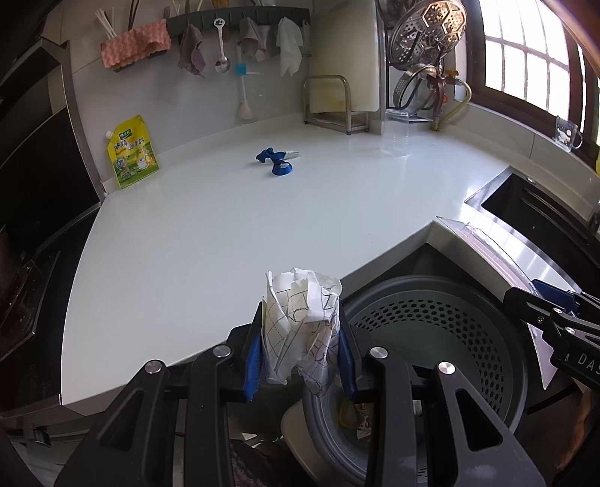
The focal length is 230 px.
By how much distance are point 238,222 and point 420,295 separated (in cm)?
25.9

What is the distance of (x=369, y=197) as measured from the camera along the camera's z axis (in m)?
0.302

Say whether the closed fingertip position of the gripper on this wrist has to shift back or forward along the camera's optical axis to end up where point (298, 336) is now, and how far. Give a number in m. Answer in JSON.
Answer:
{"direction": "back", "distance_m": 0.041}

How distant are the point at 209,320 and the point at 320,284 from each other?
0.122 m

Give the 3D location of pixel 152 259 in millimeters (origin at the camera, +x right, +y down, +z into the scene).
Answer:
(-184, 11, 243)

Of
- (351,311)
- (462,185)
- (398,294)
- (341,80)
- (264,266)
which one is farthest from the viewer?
(341,80)

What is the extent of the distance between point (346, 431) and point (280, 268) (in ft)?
1.162

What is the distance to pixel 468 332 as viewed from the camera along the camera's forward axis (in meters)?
0.253

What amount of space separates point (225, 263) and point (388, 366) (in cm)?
19.6

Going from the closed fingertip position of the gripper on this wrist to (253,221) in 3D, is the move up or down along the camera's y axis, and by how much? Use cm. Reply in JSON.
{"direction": "up", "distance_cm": 7.0}

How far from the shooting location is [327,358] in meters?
0.087

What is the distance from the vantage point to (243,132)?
2.005ft

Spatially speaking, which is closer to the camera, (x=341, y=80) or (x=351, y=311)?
(x=351, y=311)

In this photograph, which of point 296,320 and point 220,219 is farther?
point 220,219

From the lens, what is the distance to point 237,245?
0.246 m

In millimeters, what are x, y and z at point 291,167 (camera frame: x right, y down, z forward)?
(-14, -145, 384)

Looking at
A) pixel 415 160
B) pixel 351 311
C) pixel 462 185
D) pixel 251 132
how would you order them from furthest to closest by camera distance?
pixel 251 132
pixel 415 160
pixel 462 185
pixel 351 311

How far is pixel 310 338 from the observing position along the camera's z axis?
3.49 inches

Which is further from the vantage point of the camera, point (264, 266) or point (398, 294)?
point (398, 294)

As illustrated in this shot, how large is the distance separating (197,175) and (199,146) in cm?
21.1

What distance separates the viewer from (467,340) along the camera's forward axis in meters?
0.256

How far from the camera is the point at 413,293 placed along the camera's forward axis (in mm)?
276

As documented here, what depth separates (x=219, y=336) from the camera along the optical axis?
0.167 m

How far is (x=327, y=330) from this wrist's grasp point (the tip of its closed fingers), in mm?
44

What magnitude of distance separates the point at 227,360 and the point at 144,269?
0.749ft

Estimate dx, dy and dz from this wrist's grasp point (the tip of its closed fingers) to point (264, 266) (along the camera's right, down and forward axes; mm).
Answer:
(-34, -20, 90)

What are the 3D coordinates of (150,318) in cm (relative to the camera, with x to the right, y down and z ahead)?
(-14.4, 6.5, 18.0)
